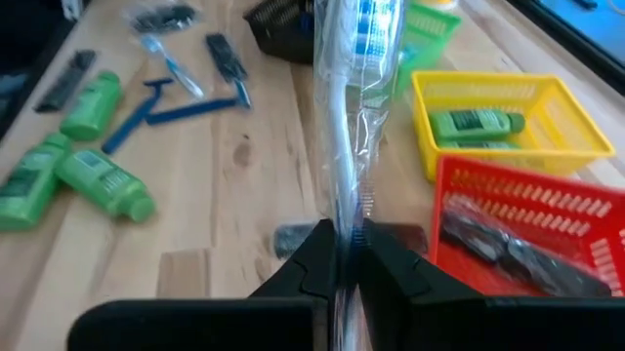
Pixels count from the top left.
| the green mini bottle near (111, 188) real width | 3.5 cm. |
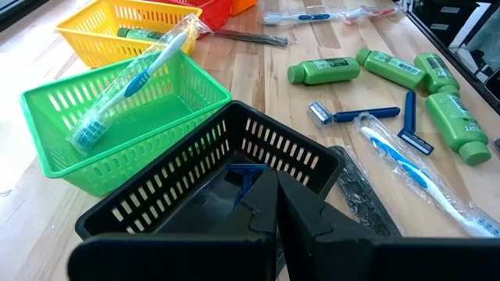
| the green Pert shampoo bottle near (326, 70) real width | 3.2 cm. |
